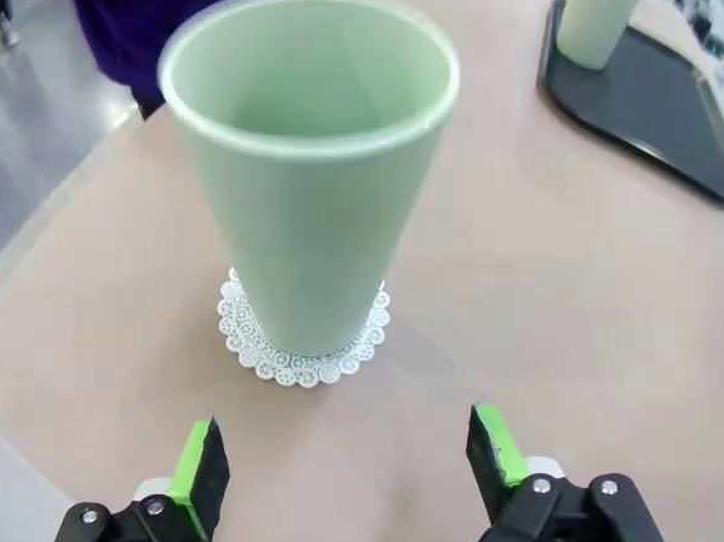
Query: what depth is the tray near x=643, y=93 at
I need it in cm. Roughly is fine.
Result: Somewhere near 43 cm.
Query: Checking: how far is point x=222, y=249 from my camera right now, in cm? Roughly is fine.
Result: Its depth is about 27 cm.
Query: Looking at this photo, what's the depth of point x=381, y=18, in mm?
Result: Its depth is about 140 mm.
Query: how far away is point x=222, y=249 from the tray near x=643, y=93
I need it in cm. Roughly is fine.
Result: Just about 49 cm.
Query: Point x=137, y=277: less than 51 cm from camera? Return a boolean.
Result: True
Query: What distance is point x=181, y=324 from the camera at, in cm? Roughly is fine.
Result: Estimated at 24 cm.
